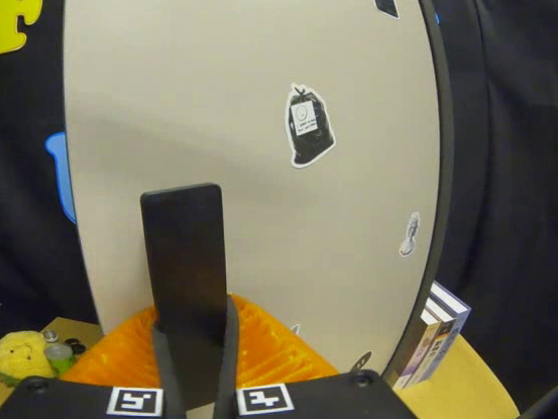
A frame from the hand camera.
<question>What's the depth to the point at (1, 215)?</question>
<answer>69.0cm</answer>
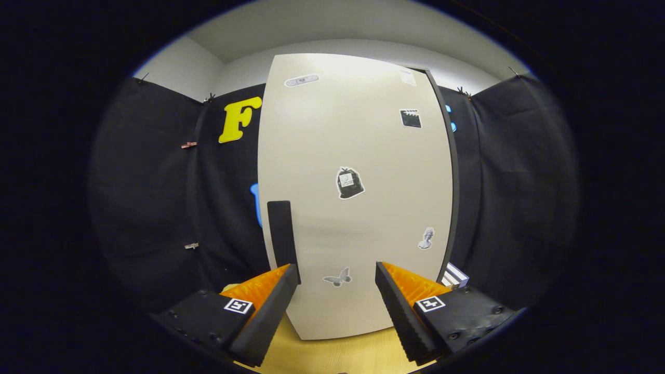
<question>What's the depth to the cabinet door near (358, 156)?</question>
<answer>28.8cm</answer>
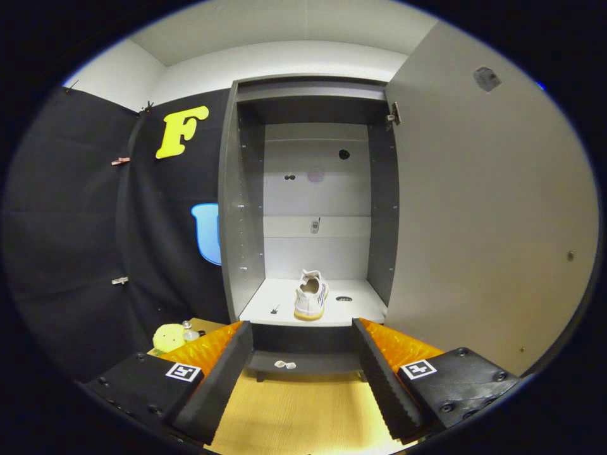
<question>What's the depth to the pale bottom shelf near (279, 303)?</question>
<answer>49.1cm</answer>
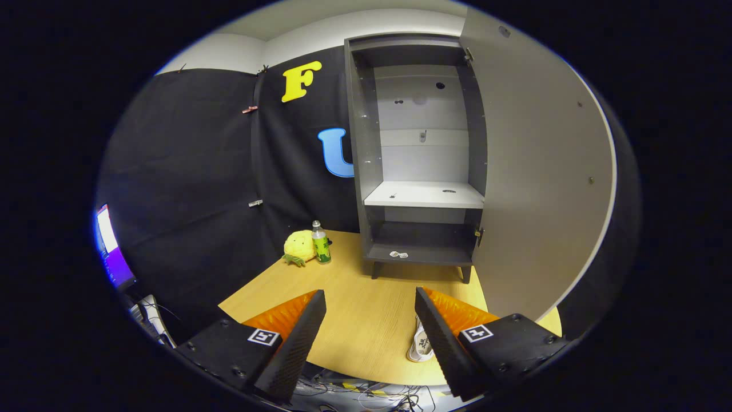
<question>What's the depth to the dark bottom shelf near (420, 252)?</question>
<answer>60.2cm</answer>
